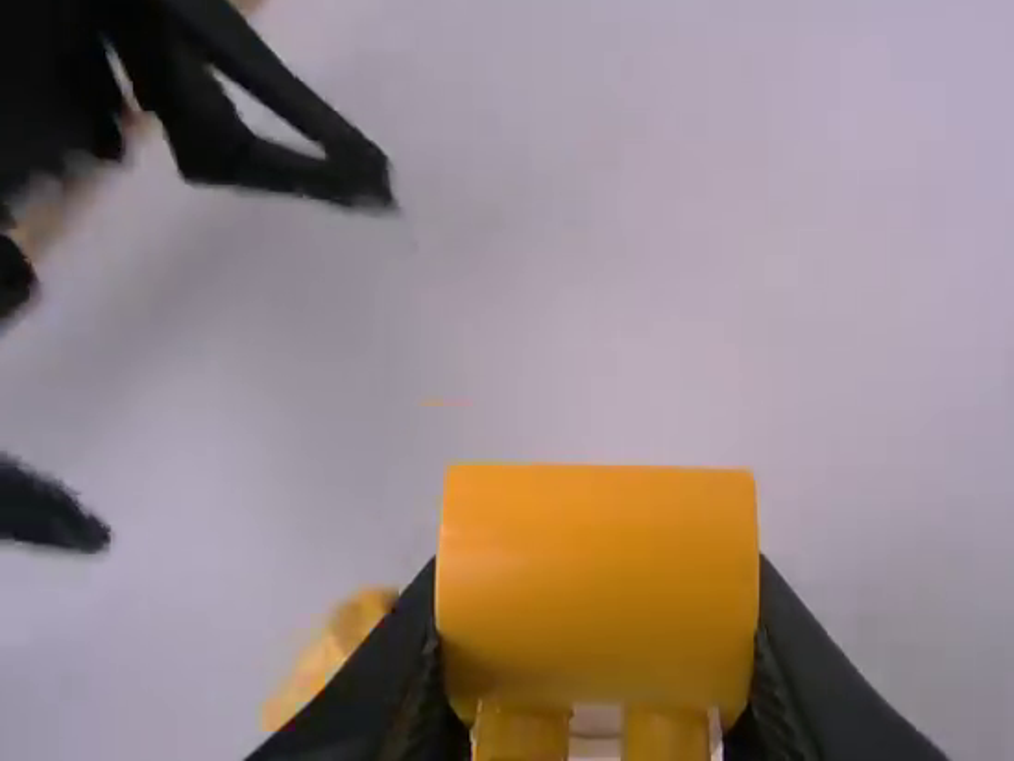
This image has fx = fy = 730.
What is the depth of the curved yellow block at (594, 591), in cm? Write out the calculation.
Real size ≈ 3.3 cm
Endpoints: (436, 591), (756, 591)
Size in the image = 756 − 436 = 320 px
Distance from the camera = focal length × real size ÷ size in the image = 730 × 3.3 ÷ 320 = 7.5 cm
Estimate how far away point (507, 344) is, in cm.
26.7
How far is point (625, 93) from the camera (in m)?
0.287
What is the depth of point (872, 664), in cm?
18.8
